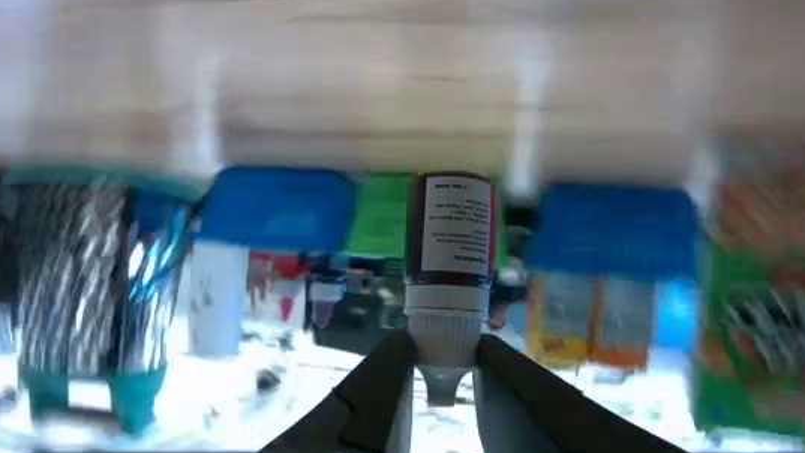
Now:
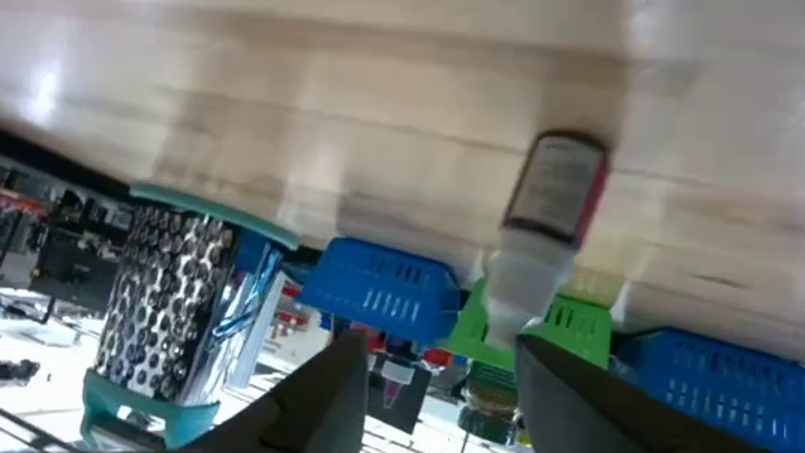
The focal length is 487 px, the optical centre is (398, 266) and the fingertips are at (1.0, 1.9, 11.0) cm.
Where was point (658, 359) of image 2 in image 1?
[551, 217]
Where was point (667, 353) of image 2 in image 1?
[558, 209]
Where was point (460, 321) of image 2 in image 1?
[361, 223]
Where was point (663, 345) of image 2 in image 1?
[555, 203]
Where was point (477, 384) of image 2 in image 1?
[391, 281]
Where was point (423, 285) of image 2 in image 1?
[319, 199]
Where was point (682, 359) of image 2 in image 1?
[571, 212]
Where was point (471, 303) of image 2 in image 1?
[368, 204]
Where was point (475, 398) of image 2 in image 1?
[394, 295]
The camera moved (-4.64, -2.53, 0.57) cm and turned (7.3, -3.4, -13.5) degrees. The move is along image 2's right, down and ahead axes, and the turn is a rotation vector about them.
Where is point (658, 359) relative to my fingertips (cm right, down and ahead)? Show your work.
Match in image 1: (551, 217)
Lens distortion: small
Without the rotation = (551, 217) rotated by (-7.3, 3.4, 13.5) degrees = (583, 320)
Disparity in x = 583 - 658 = -75 px
Pixels from centre = 583 - 398 = 185 px
Depth = (focal length * move right - pixels from centre * move ahead) / disparity = (487 * (-4.64) - 185 * 0.57) / (-75) = (-2259.68 - 105.45) / (-75) = -2365.13 / (-75) = 31.5 cm
Right of the camera ~ 17.0 cm
Down from the camera ~ 6.0 cm
Offset = (right, down, depth) - fingertips = (17.0, 6.0, 31.5) - (1.0, 1.9, 11.0) = (16.0, 4.1, 20.5) cm
Is that point where the fingertips would close? no
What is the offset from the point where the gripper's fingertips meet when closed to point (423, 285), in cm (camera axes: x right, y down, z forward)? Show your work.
Match in image 1: (319, 199)
Lens distortion: small
Without the rotation = (319, 199) rotated by (-7.3, 3.4, 13.5) degrees = (359, 248)
Disparity in x = 359 - 423 = -64 px
Pixels from centre = 359 - 398 = -39 px
Depth = (focal length * move right - pixels from centre * move ahead) / disparity = (487 * (-4.64) - (-39) * 0.57) / (-64) = (-2259.68 - (-22.23)) / (-64) = -2237.45 / (-64) = 35.0 cm
Right of the camera = (x - centre x) * depth / focal length = (423 - 398) * 35.0 / 487 = 1.8 cm
Down from the camera = (y - centre y) * depth / focal length = (285 - 266) * 35.0 / 487 = 1.4 cm
Offset = (right, down, depth) - fingertips = (1.8, 1.4, 35.0) - (1.0, 1.9, 11.0) = (0.8, -0.5, 24.0) cm
Is that point where the fingertips would close? no
